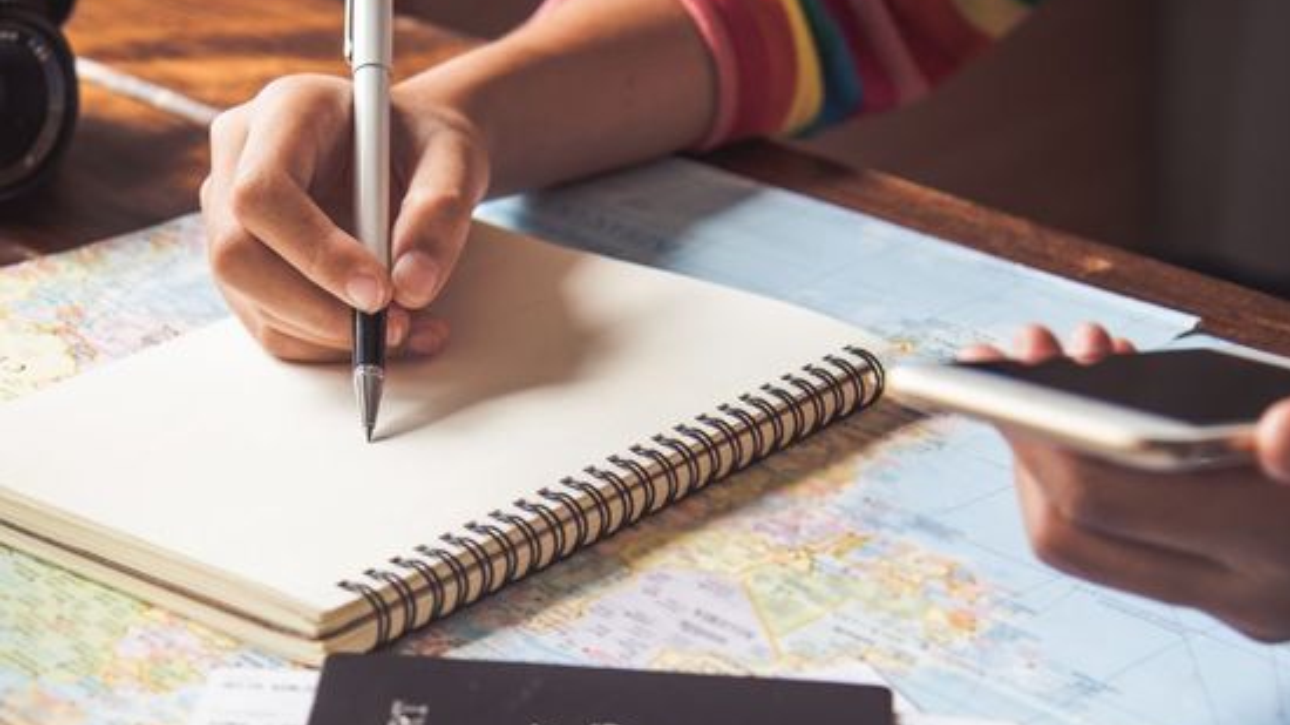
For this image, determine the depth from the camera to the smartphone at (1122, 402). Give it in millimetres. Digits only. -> 728
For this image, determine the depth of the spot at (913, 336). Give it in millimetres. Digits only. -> 946
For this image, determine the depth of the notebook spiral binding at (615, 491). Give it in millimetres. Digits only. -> 842
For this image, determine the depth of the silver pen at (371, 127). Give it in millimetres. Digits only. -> 920
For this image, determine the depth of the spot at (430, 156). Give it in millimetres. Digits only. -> 956
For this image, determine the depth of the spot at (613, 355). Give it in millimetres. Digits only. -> 903
